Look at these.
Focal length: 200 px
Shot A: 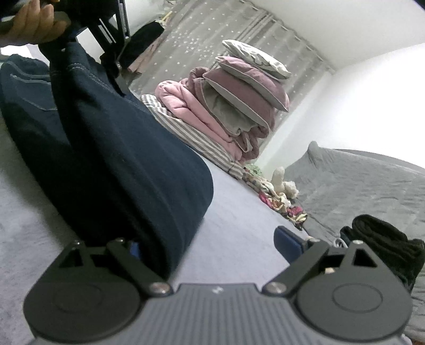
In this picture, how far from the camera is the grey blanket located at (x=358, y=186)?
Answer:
890 mm
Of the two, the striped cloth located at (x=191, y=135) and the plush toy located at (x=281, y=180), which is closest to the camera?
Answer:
The striped cloth
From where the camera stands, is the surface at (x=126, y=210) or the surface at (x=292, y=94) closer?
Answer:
The surface at (x=126, y=210)
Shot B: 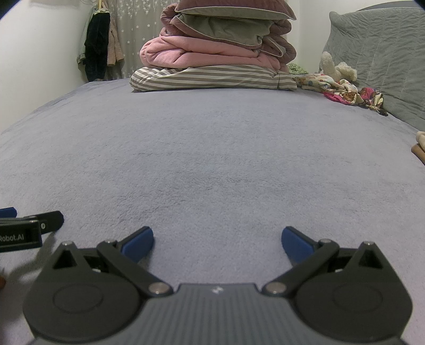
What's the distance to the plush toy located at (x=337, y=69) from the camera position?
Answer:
757 mm
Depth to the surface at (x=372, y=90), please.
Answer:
619 mm
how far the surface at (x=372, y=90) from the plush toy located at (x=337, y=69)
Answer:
234 mm
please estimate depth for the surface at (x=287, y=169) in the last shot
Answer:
220 mm
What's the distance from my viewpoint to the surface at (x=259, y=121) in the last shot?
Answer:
354 mm
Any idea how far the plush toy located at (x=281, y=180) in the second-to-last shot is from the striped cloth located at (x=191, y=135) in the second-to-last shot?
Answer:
625 mm
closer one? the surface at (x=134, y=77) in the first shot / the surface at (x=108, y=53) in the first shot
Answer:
The surface at (x=108, y=53) in the first shot
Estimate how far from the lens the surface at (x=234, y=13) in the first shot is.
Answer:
2123 mm
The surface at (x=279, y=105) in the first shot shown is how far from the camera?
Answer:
864 mm
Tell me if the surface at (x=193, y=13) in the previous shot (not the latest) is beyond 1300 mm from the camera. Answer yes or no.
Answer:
Yes
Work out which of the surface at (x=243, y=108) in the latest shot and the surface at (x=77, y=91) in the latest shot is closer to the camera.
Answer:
The surface at (x=243, y=108) in the latest shot
